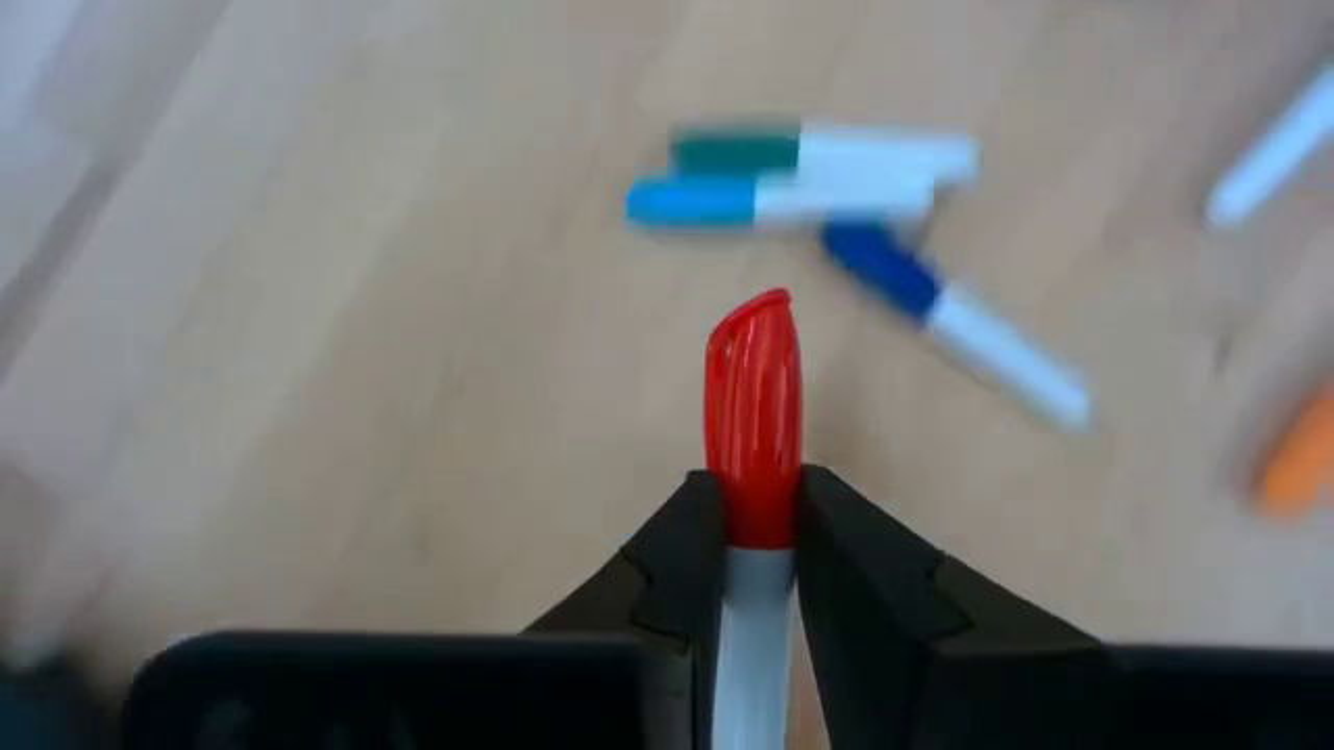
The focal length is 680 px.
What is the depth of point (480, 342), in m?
0.212
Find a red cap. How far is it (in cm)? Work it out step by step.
Position in the image: (753, 357)
Opposite edges: (705, 418), (801, 418)
Size in the image = 801 - 705 = 96 px
Real size ≈ 1.4 cm
Depth = focal length * real size / size in the image = 680 * 1.4 / 96 = 9.9 cm
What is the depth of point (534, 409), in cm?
21.0
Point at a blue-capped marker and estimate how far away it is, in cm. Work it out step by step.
Position in the image: (682, 201)
Opposite edges: (626, 202), (932, 202)
Size in the image = 932 - 626 = 306 px
Real size ≈ 9.1 cm
Depth = focal length * real size / size in the image = 680 * 9.1 / 306 = 20.2 cm
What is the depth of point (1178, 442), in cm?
19.0
